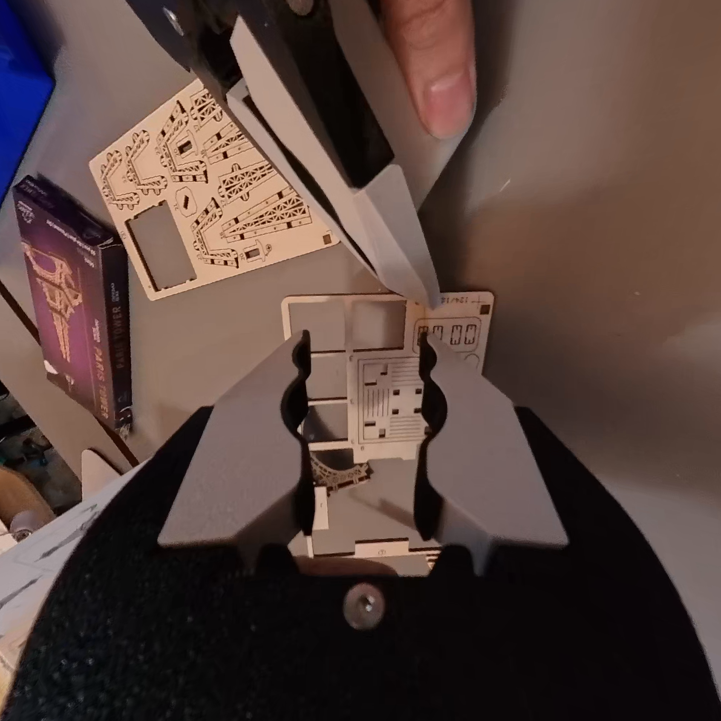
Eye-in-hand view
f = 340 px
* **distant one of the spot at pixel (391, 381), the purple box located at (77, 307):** the purple box located at (77, 307)
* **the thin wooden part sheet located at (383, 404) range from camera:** 177 mm
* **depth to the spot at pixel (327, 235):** 172 mm
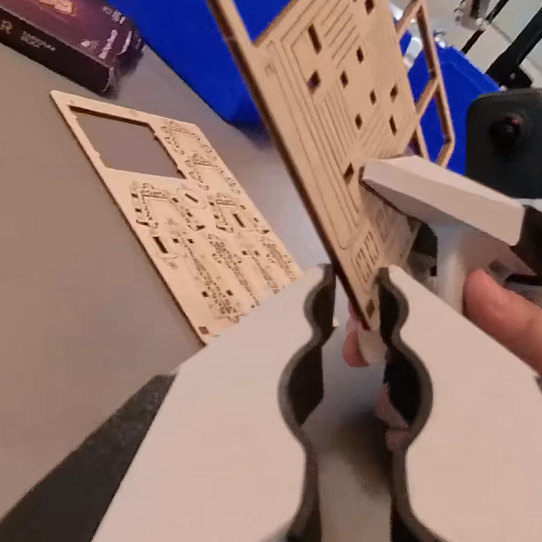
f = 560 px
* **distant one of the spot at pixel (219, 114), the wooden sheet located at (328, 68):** the spot at pixel (219, 114)
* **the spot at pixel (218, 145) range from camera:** 378 mm
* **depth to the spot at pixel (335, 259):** 132 mm
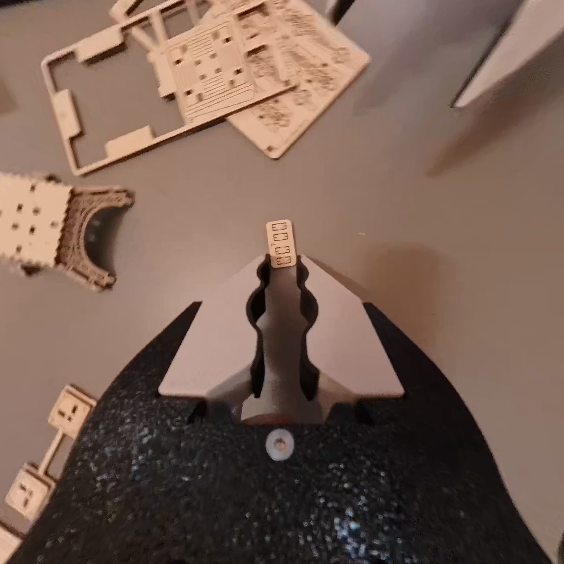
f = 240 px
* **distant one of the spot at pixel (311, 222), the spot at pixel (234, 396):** the spot at pixel (311, 222)
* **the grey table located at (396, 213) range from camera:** 151 mm
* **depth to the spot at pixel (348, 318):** 88 mm
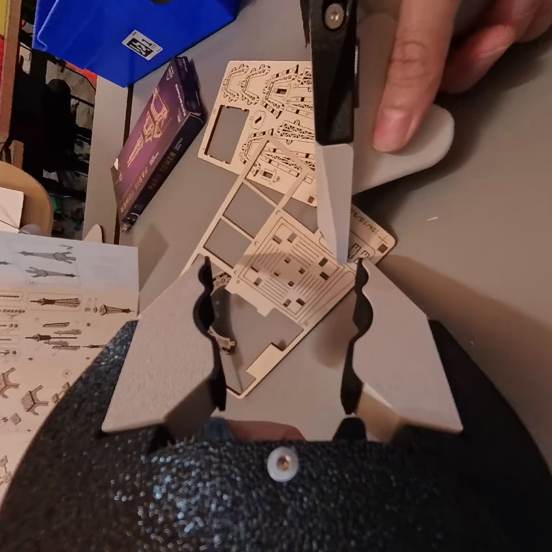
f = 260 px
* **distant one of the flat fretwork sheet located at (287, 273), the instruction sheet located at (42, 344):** the instruction sheet
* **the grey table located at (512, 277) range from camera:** 111 mm
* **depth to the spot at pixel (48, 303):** 305 mm
